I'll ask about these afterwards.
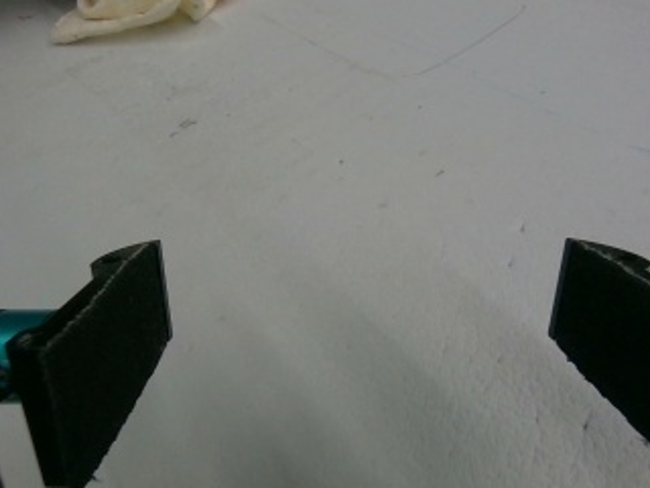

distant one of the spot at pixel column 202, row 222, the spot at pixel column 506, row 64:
the spot at pixel column 506, row 64
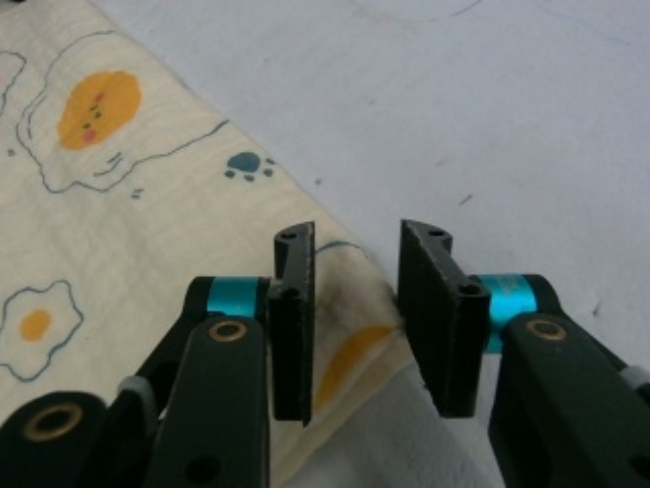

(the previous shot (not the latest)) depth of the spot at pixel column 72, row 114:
23.0cm
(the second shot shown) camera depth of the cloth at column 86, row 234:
14.3cm
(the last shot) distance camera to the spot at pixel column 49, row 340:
13.0cm
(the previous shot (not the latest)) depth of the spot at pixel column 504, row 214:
18.2cm
